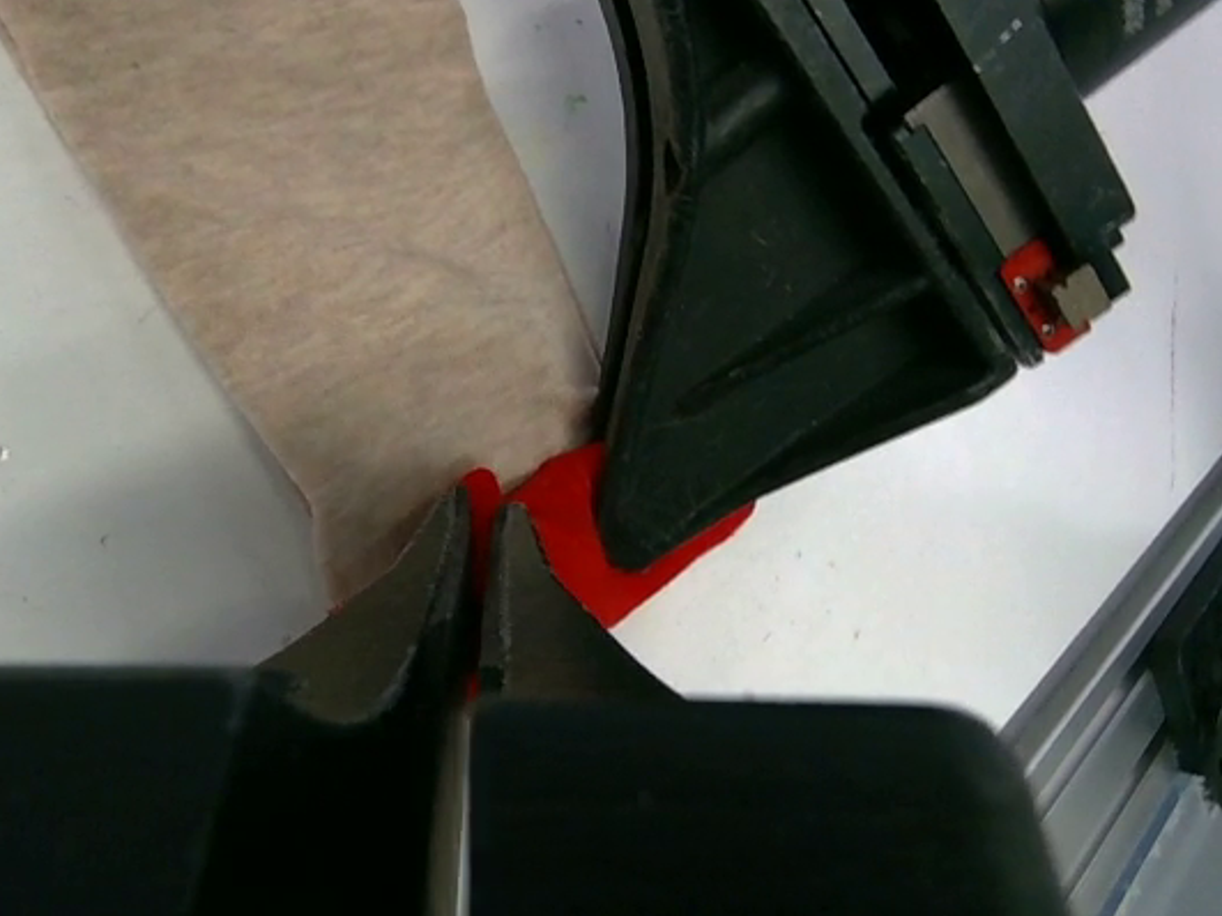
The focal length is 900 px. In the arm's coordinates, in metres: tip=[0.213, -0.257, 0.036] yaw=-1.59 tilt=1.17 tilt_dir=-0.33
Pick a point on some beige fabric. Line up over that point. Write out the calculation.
Beige fabric: at (233, 28)
Spot straight below the gripper: (410, 527)
Gap right in the picture ≈ -0.042 m
Gap up in the picture ≈ 0.085 m
Picture right, in the arm's axes = (cos(yaw), sin(yaw)) = (cos(-1.59), sin(-1.59)) = (-0.019, -1.000)
Picture up, in the arm's axes = (-sin(yaw), cos(yaw)) = (1.000, -0.019)
Move = gap right × picture right + gap up × picture up = -0.042 × (-0.019, -1.000) + 0.085 × (1.000, -0.019) = (0.086, 0.040) m
Target = tip + move = (0.213, -0.257) + (0.086, 0.040) = (0.299, -0.217) m
Length of the move = √(0.086² + 0.040²) = 0.095 m
Lined up before the move (within 0.02 m)? 0.095 ≥ 0.02, so no
